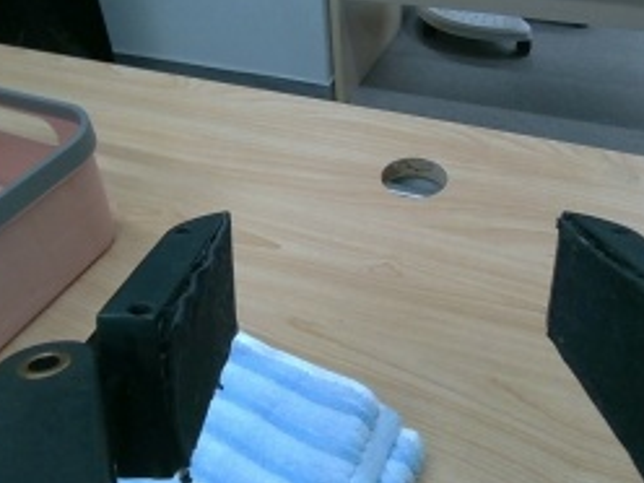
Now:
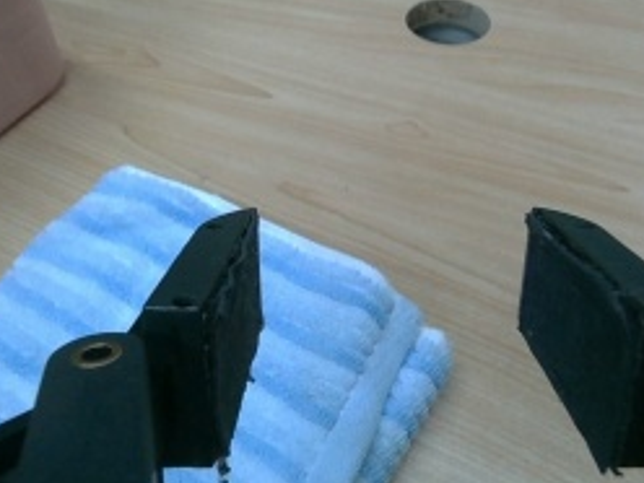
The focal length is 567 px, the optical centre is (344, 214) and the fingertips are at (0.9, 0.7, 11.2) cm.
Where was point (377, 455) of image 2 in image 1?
out of view
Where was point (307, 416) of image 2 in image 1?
out of view
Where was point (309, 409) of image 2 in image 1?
out of view
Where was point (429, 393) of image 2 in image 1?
[408, 478]
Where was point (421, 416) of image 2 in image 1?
out of view
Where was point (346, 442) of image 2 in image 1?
out of view
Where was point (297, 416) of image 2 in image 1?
out of view
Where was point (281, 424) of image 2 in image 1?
out of view
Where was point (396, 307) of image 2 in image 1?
[381, 414]
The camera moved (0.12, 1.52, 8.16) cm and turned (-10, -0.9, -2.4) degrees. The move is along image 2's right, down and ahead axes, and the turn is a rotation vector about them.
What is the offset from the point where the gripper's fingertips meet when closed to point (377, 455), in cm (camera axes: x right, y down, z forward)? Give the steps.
Same point in image 1: out of view, so can't triangulate
Depth by eye: about 16.5 cm
Right of the camera = (x - centre x) * depth / focal length = (377 - 344) * 16.5 / 567 = 1.0 cm
Down from the camera = (y - centre y) * depth / focal length = (455 - 214) * 16.5 / 567 = 7.0 cm
From the fingertips = (right, down, depth) - fingertips = (1.0, 7.0, 16.5) - (0.9, 0.7, 11.2) = (0.1, 6.3, 5.3) cm
Between the fingers? no
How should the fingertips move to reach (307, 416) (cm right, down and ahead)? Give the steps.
Same point in image 1: out of view, so can't triangulate
Depth by eye: about 16.9 cm
Right of the camera = (x - centre x) * depth / focal length = (307 - 344) * 16.9 / 567 = -1.1 cm
Down from the camera = (y - centre y) * depth / focal length = (416 - 214) * 16.9 / 567 = 6.0 cm
From the fingertips = (right, down, depth) - fingertips = (-1.1, 6.0, 16.9) - (0.9, 0.7, 11.2) = (-2.0, 5.3, 5.7) cm
Between the fingers? no
